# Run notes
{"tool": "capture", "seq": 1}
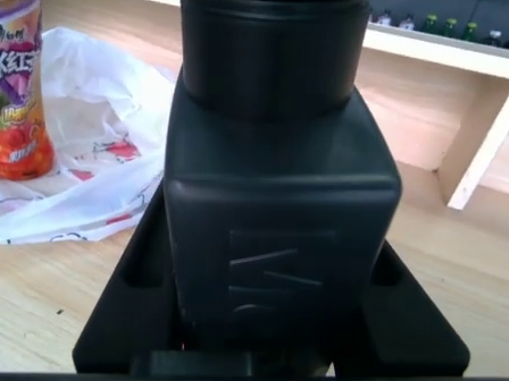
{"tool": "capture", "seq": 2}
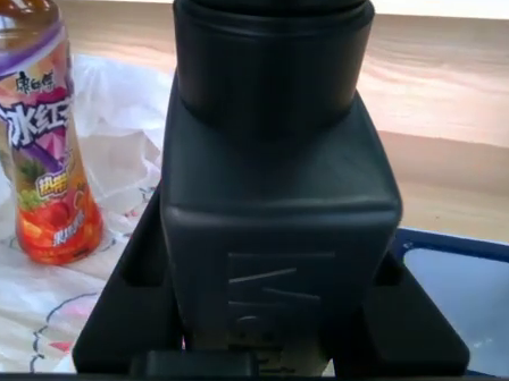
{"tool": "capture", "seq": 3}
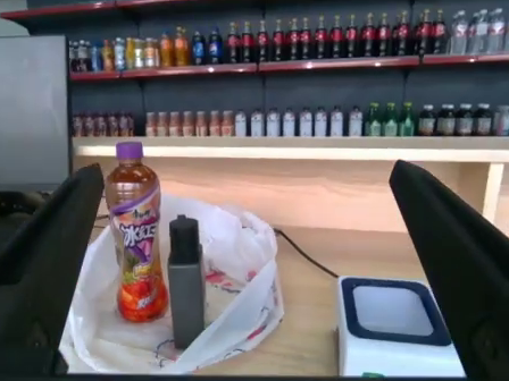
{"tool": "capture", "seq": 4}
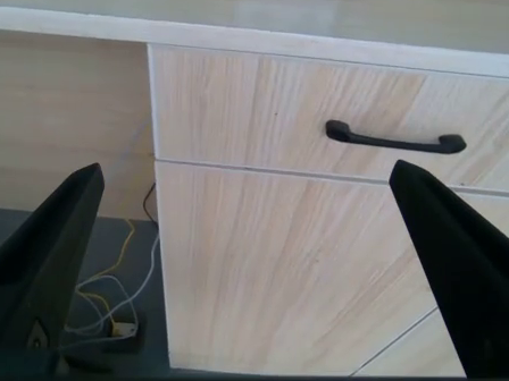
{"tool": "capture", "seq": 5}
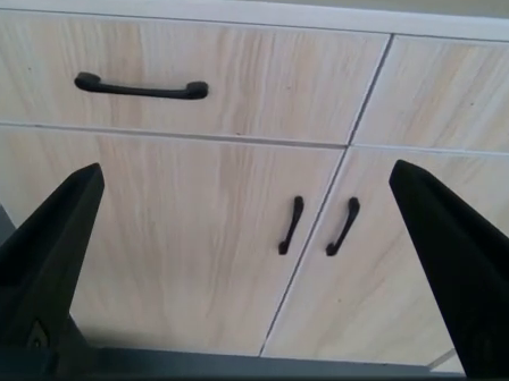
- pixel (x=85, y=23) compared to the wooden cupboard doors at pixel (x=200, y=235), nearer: Pixel (x=85, y=23)
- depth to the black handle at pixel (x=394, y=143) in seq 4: 37.1 centimeters
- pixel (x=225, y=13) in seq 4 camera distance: 30.3 centimeters
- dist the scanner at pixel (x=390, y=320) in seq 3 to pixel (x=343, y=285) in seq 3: 5.8 centimeters
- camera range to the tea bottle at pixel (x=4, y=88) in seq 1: 30.9 centimeters
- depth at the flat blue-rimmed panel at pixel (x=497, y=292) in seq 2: 20.0 centimeters
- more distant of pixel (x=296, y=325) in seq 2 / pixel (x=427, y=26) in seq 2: Pixel (x=427, y=26) in seq 2
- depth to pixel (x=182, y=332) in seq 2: 7.7 centimeters
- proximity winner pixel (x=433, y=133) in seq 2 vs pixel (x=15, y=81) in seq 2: Pixel (x=15, y=81) in seq 2
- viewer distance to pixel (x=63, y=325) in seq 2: 22.3 centimeters
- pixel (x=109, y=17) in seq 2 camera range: 52.5 centimeters
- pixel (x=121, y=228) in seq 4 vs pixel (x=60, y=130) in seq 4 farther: Pixel (x=121, y=228) in seq 4
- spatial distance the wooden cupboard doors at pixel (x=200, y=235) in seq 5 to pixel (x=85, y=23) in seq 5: 37.4 centimeters
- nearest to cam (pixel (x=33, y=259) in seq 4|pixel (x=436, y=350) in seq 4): Pixel (x=33, y=259) in seq 4
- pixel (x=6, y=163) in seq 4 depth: 105.1 centimeters
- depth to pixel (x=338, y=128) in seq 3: 180.5 centimeters
